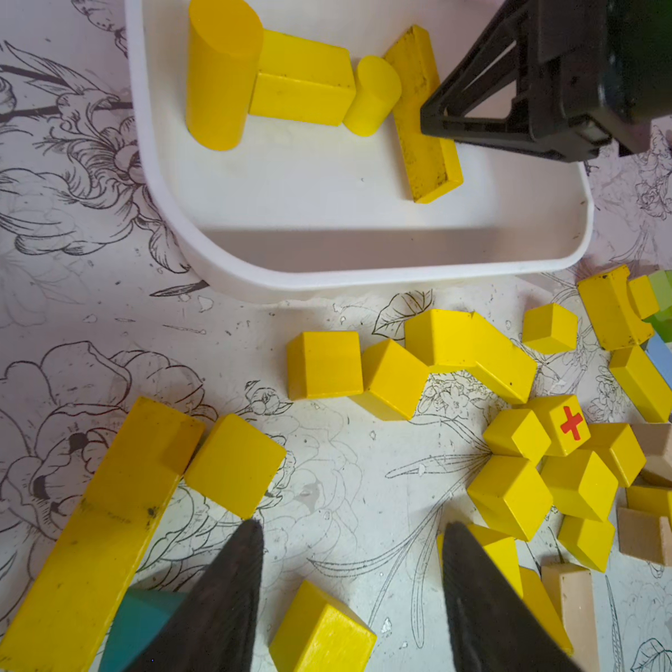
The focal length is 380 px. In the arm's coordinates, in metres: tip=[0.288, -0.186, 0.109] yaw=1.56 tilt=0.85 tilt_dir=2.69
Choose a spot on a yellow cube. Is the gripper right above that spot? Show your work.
Yellow cube: pixel (322, 633)
Spot straight below the gripper: (265, 495)
Gap right in the image: about 0.020 m
Gap up in the image: about -0.047 m
Image right, in the arm's axes = (cos(yaw), sin(yaw)) = (cos(1.56), sin(1.56)) = (0.011, 1.000)
Image up, in the arm's axes = (-sin(yaw), cos(yaw)) = (-1.000, 0.011)
Move = gap right * image right + gap up * image up = 0.020 * (0.011, 1.000) + (-0.047) * (-1.000, 0.011) = (0.047, 0.019) m
New position = tip + move = (0.288, -0.186) + (0.047, 0.019) = (0.335, -0.167) m
Distance to move = sqrt(0.047^2 + 0.019^2) = 0.051 m
Lined up (within 0.02 m)? 0.051 >= 0.02, so no
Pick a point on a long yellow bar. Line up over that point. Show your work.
Long yellow bar: pixel (97, 535)
Spot straight below the gripper: (265, 495)
Gap right in the image: about -0.066 m
Gap up in the image: about -0.008 m
Image right, in the arm's axes = (cos(yaw), sin(yaw)) = (cos(1.56), sin(1.56)) = (0.011, 1.000)
Image up, in the arm's axes = (-sin(yaw), cos(yaw)) = (-1.000, 0.011)
Move = gap right * image right + gap up * image up = -0.066 * (0.011, 1.000) + (-0.008) * (-1.000, 0.011) = (0.007, -0.066) m
New position = tip + move = (0.288, -0.186) + (0.007, -0.066) = (0.295, -0.252) m
Distance to move = sqrt(0.007^2 + (-0.066)^2) = 0.066 m
Lined up to begin with (within 0.02 m)? 0.066 >= 0.02, so no
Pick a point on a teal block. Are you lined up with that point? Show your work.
Teal block: pixel (139, 623)
Spot straight below the gripper: (265, 495)
Gap right in the image: about -0.049 m
Gap up in the image: about -0.039 m
Image right, in the arm's axes = (cos(yaw), sin(yaw)) = (cos(1.56), sin(1.56)) = (0.011, 1.000)
Image up, in the arm's axes = (-sin(yaw), cos(yaw)) = (-1.000, 0.011)
Move = gap right * image right + gap up * image up = -0.049 * (0.011, 1.000) + (-0.039) * (-1.000, 0.011) = (0.038, -0.049) m
New position = tip + move = (0.288, -0.186) + (0.038, -0.049) = (0.326, -0.235) m
Distance to move = sqrt(0.038^2 + (-0.049)^2) = 0.062 m
Lined up (within 0.02 m)? 0.062 >= 0.02, so no
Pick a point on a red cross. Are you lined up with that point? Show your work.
Red cross: pixel (569, 425)
Spot straight below the gripper: (265, 495)
Gap right in the image: about 0.182 m
Gap up in the image: about 0.034 m
Image right, in the arm's axes = (cos(yaw), sin(yaw)) = (cos(1.56), sin(1.56)) = (0.011, 1.000)
Image up, in the arm's axes = (-sin(yaw), cos(yaw)) = (-1.000, 0.011)
Move = gap right * image right + gap up * image up = 0.182 * (0.011, 1.000) + 0.034 * (-1.000, 0.011) = (-0.032, 0.182) m
New position = tip + move = (0.288, -0.186) + (-0.032, 0.182) = (0.256, -0.004) m
Distance to move = sqrt((-0.032)^2 + 0.182^2) = 0.185 m
Lined up (within 0.02 m)? 0.185 >= 0.02, so no
